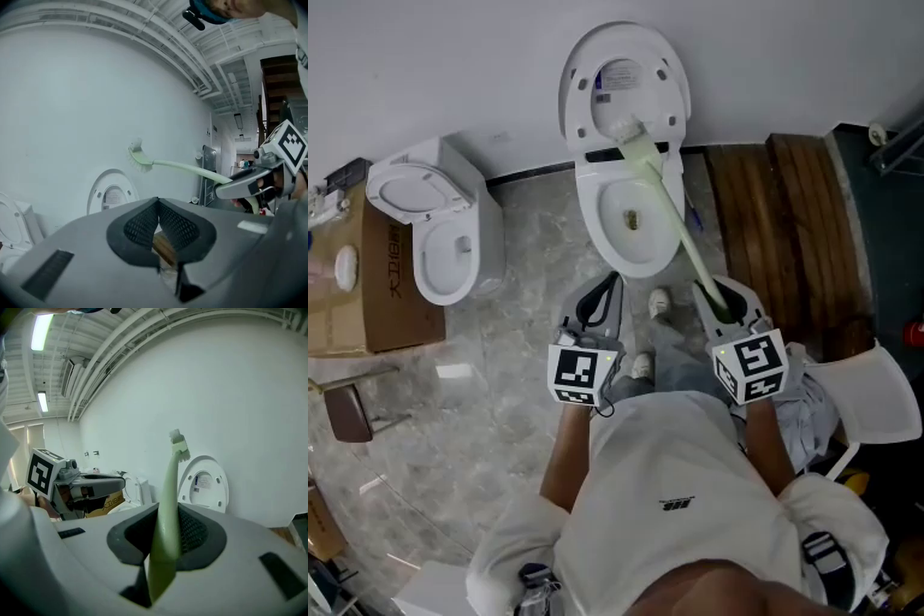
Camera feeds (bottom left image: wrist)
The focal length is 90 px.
Query: What's the distance to the handle near <169, 500> from the camera position, in cm?
Result: about 9.2 cm
Query: What's the distance to the lid near <204, 485> from the camera position, in cm?
Result: about 68.8 cm
Query: What's the distance to pixel <203, 407> from the camera position, in cm?
Result: about 62.7 cm
Query: What's the distance to pixel <247, 442> from the camera position, in cm?
Result: about 46.9 cm
Query: What's the distance to pixel <118, 399> from the camera position, in cm?
Result: about 135.1 cm
Query: What's the distance to pixel <164, 391> from the camera position, in cm?
Result: about 82.2 cm
